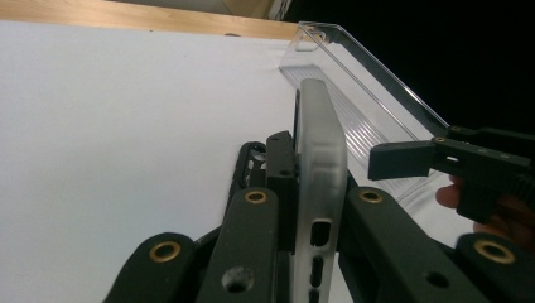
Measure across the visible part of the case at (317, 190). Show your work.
Real span ~ 1.3 cm
Edges: (300, 190), (345, 192)
Apparent span = sqrt((345 - 300)**2 + (192 - 190)**2) = 45 px
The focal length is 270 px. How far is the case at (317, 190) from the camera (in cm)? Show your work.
Distance = focal length * real span / apparent span = 270 * 1.3 / 45 = 7.8 cm
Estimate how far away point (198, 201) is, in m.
0.223
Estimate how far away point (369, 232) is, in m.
0.063
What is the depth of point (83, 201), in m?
0.188
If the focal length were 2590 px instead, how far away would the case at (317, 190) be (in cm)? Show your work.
Distance = focal length * real span / apparent span = 2590 * 1.3 / 45 = 74.8 cm
